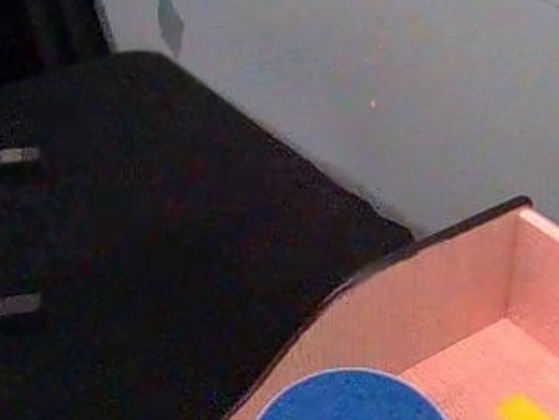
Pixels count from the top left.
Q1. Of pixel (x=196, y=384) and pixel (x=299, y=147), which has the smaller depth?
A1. pixel (x=196, y=384)

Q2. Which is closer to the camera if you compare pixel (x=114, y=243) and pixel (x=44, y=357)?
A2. pixel (x=44, y=357)

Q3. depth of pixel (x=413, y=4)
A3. 39.8 cm

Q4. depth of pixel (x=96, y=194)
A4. 56.6 cm

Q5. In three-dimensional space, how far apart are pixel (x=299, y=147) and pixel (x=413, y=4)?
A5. 21.3 cm

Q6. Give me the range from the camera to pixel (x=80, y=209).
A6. 55.1 cm

